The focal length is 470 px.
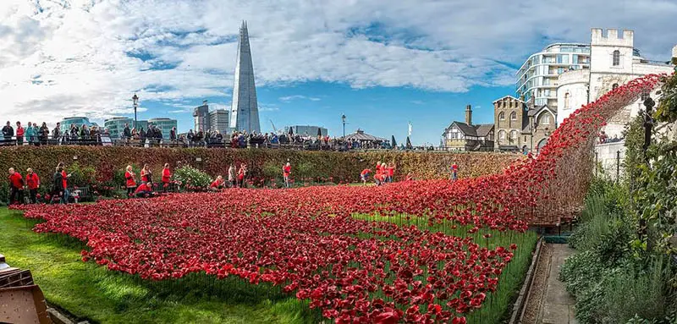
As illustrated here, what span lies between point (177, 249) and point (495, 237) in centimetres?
701

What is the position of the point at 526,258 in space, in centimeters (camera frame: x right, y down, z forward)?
(381, 195, 942)

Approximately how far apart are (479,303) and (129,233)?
9076 millimetres

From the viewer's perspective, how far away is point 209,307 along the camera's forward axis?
292 inches

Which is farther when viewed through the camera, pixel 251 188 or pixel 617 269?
pixel 251 188

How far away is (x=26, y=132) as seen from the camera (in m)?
24.6

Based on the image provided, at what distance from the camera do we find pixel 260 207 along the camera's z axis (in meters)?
15.5

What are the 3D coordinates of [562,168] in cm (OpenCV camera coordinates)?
(654, 20, 1360)

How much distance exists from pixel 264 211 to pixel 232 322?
8.33 meters

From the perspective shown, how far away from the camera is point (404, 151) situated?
137ft

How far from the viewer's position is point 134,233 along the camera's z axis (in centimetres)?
1101

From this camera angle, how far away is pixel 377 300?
4.55 m

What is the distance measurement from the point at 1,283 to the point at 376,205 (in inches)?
474

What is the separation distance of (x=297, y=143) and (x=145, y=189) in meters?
18.8

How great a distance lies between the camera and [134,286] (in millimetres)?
8250

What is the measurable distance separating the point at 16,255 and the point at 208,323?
20.9 ft

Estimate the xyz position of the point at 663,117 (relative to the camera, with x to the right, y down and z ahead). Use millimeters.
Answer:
(3196, -441, 4574)

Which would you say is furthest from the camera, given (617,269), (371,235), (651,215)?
(371,235)

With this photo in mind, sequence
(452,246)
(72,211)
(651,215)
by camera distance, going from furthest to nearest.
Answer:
(72,211), (452,246), (651,215)

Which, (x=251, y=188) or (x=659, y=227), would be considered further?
(x=251, y=188)

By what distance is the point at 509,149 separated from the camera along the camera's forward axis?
50406 mm

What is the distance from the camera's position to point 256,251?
27.4ft

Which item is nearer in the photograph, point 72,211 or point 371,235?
point 371,235
